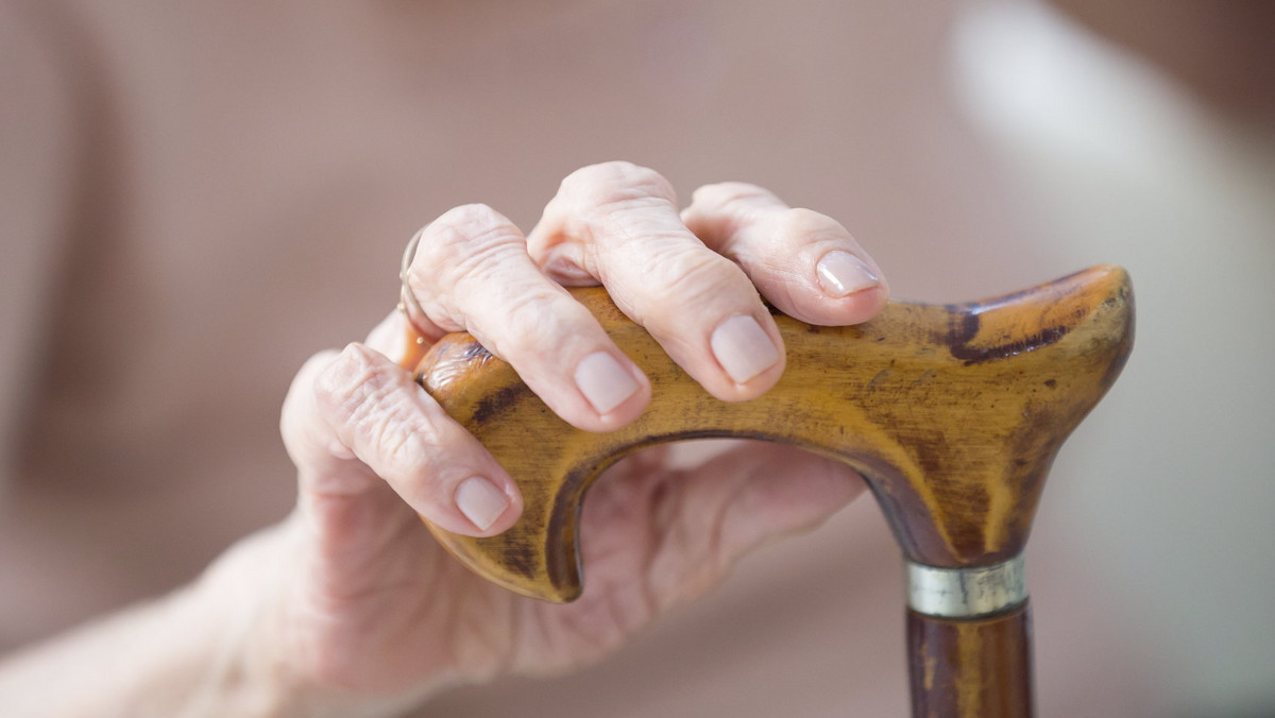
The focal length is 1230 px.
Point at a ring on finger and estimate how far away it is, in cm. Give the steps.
Pixel: (407, 287)
Edges: (412, 235), (417, 343)
Size in the image = √((417 - 412)² + (343 - 235)²) = 108 px
Physical size ≈ 2.0 cm
Distance from the camera = focal length × physical size / size in the image = 1230 × 2.0 / 108 = 22.8 cm
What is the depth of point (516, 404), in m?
0.19
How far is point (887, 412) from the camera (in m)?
0.19
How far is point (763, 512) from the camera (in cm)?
27.4
